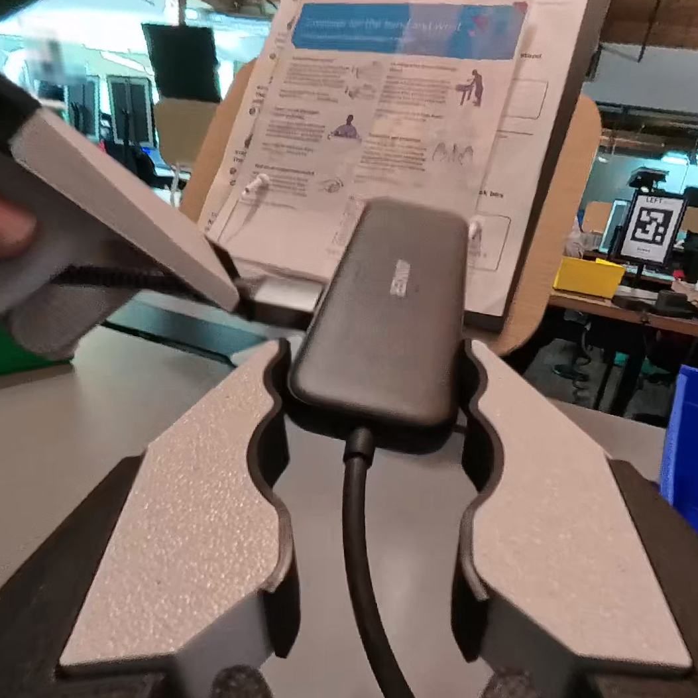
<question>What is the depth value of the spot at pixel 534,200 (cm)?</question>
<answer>I'd estimate 41.5 centimetres.</answer>
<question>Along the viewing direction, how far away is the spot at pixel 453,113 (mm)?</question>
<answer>455 millimetres.</answer>
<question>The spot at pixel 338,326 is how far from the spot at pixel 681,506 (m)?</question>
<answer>About 0.382 metres.</answer>
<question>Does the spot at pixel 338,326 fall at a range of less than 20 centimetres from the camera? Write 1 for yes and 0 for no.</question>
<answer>1</answer>
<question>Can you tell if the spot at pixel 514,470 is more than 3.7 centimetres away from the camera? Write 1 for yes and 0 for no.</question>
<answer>1</answer>
